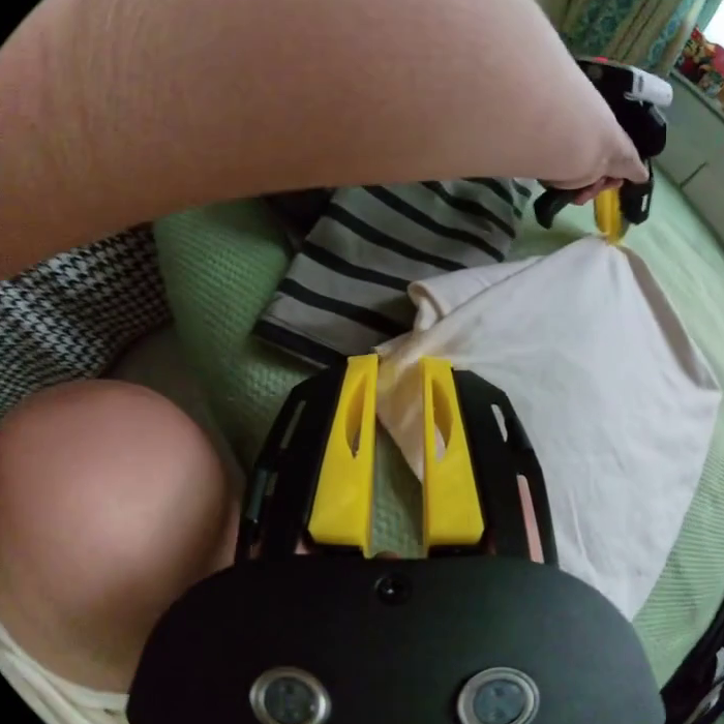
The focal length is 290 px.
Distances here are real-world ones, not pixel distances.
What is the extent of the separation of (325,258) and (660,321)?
1.155 feet

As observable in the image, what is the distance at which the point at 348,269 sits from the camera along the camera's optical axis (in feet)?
0.667

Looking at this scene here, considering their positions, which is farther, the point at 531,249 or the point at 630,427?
the point at 531,249

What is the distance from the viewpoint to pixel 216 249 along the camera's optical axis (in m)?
0.229

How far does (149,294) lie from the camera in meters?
0.541

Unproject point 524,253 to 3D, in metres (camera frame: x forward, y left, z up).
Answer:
(0.225, -0.145, 0.101)

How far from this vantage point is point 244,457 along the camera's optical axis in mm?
196

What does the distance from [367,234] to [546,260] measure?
147mm

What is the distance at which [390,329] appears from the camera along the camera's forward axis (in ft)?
0.606

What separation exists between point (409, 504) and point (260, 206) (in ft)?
0.878

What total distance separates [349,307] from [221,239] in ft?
0.470

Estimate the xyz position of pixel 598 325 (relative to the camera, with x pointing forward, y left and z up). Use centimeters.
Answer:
(18.7, -19.4, 3.3)

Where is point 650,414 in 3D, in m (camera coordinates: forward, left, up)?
(0.164, -0.244, -0.044)

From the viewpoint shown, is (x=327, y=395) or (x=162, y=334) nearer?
(x=327, y=395)

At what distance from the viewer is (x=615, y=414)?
0.161 metres

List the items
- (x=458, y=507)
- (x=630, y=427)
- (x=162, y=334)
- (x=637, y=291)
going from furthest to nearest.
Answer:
(x=162, y=334), (x=637, y=291), (x=630, y=427), (x=458, y=507)

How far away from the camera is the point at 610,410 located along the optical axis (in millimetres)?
161

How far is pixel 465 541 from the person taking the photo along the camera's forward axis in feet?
0.182

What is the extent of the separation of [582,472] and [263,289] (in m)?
0.263

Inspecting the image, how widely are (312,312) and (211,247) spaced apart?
5.11 inches

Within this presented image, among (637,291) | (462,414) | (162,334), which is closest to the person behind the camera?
(462,414)

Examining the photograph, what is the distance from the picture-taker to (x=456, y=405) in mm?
88
